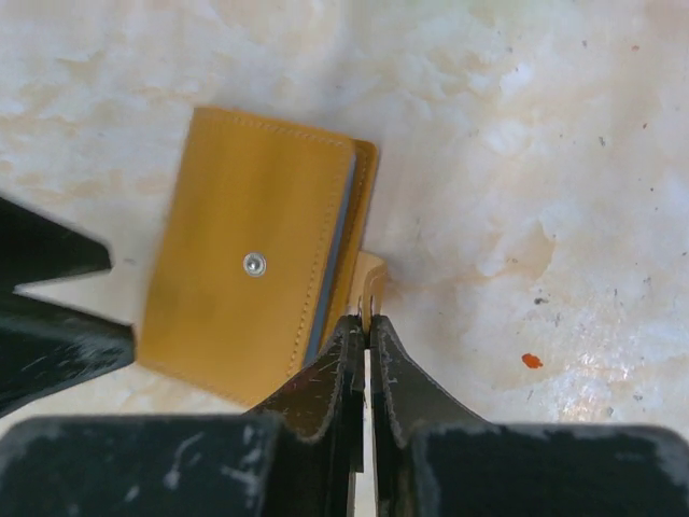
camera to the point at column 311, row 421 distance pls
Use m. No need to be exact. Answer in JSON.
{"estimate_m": 0.07}
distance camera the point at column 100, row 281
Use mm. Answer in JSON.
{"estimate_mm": 216}
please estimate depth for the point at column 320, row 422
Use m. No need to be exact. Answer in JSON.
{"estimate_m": 0.07}
